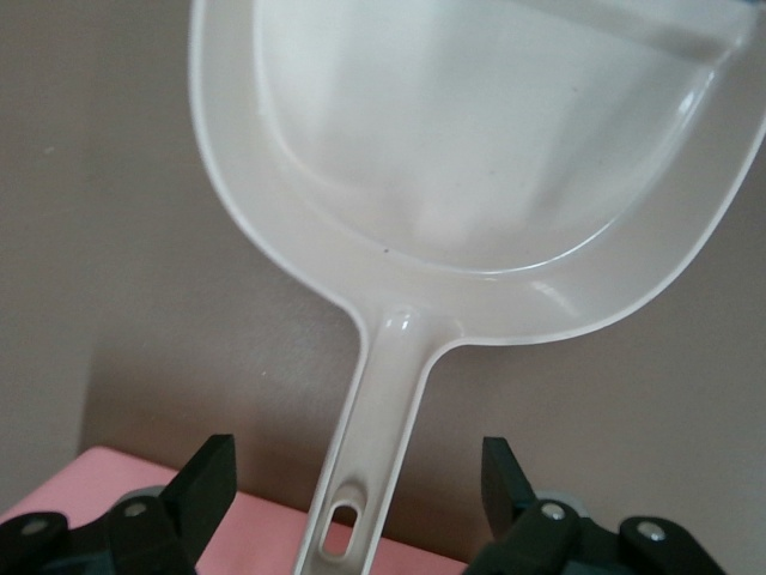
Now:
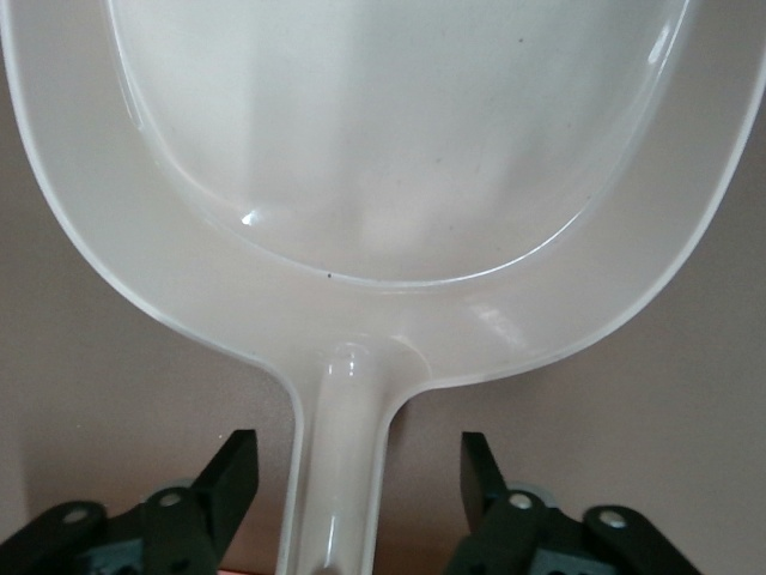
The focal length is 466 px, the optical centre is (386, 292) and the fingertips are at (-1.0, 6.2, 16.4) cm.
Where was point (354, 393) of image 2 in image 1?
[405, 340]
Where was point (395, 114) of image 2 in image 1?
[463, 130]
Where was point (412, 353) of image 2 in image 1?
[452, 318]
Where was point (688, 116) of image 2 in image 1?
[696, 170]
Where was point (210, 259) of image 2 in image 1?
[298, 220]
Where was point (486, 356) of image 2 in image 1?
[511, 327]
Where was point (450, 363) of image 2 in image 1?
[482, 328]
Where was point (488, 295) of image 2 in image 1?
[514, 286]
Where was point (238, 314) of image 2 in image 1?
[321, 266]
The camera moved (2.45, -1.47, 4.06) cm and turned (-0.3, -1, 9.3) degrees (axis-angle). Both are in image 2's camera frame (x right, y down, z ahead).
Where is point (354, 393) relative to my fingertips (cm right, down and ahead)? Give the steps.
Same point in image 1: (405, 340)
Lens distortion: small
With the camera's turn undone = (405, 340) rotated by (0.3, 1, -9.3) degrees = (420, 333)
Shift in x = 420 − 354 = 66 px
Pixels from centre = 420 − 386 = 34 px
Depth = (focal length × move right − pixels from centre × move ahead) ÷ shift = (466 × 2.45 − 34 × 4.06) ÷ 66 = (1141.7 − 138.04) ÷ 66 = 1003.66 ÷ 66 = 15.2 cm
Right of the camera = (x − centre x) × depth ÷ focal length = (354 − 386) × 15.2 ÷ 466 = -1.0 cm
Down from the camera = (y − centre y) × depth ÷ focal length = (393 − 292) × 15.2 ÷ 466 = 3.3 cm
From the fingertips = (right, down, depth) − fingertips = (-1.0, 3.3, 15.2) − (-1.0, 6.2, 16.4) = (0.0, -2.9, -1.2) cm
Would closing now pinch that exact spot? no
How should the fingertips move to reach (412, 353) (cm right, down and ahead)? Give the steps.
Same point in image 1: (452, 318)
Lens distortion: small
With the camera's turn undone = (452, 318) rotated by (0.3, 1, -9.3) degrees = (463, 304)
Shift in x = 463 − 412 = 51 px
Pixels from centre = 463 − 386 = 77 px
Depth = (focal length × move right − pixels from centre × move ahead) ÷ shift = (466 × 2.45 − 77 × 4.06) ÷ 51 = (1141.7 − 312.62) ÷ 51 = 829.08 ÷ 51 = 16.3 cm
Right of the camera = (x − centre x) × depth ÷ focal length = (412 − 386) × 16.3 ÷ 466 = 0.9 cm
Down from the camera = (y − centre y) × depth ÷ focal length = (353 − 292) × 16.3 ÷ 466 = 2.1 cm
From the fingertips = (right, down, depth) − fingertips = (0.9, 2.1, 16.3) − (-1.0, 6.2, 16.4) = (1.9, -4.1, -0.1) cm
Would closing now pinch that exact spot? no
